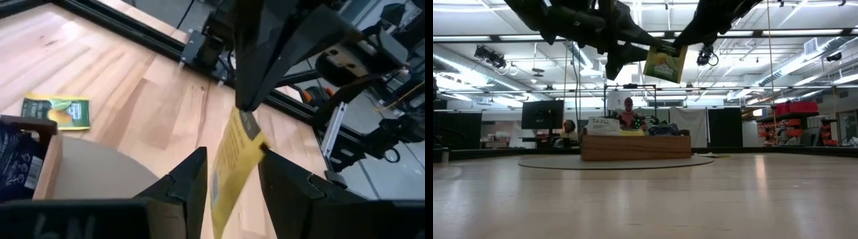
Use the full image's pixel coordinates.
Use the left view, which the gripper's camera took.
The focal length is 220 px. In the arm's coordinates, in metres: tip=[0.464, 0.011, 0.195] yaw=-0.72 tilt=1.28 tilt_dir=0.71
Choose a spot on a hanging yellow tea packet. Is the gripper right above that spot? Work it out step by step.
Hanging yellow tea packet: at (234, 160)
Going straight down, the gripper lands at: (223, 172)
Error right in the image ~ 0.004 m
Error up in the image ~ 0.008 m
Image right, in the arm's axes = (cos(yaw), sin(yaw)) = (cos(-0.72), sin(-0.72)) = (0.752, -0.659)
Image up, in the arm's axes = (-sin(yaw), cos(yaw)) = (0.659, 0.752)
Move = error right * image right + error up * image up = 0.004 * (0.752, -0.659) + 0.008 * (0.659, 0.752) = (0.008, 0.003) m
Goal = tip + move = (0.464, 0.011) + (0.008, 0.003) = (0.472, 0.014) m
Distance to move = sqrt(0.008**2 + 0.003**2) = 0.009 m
Lined up (within 0.02 m)? 0.009 < 0.02, so yes
